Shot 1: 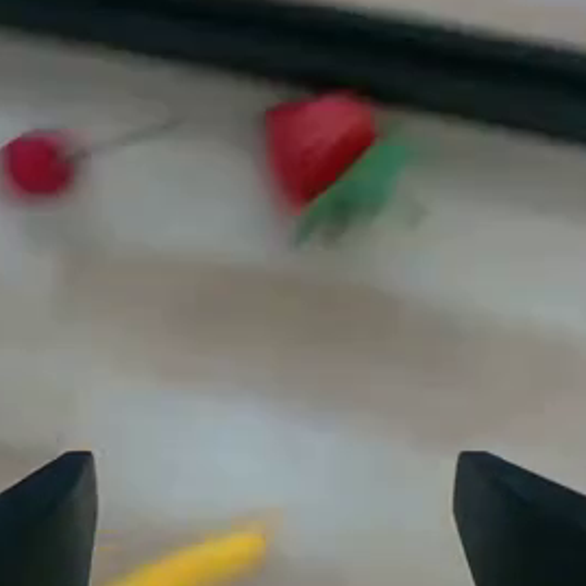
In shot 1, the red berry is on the left.
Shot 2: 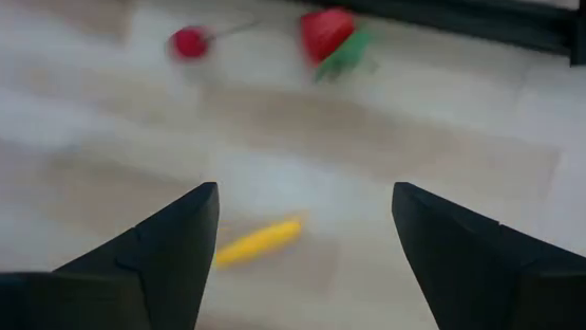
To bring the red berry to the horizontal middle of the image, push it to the right.
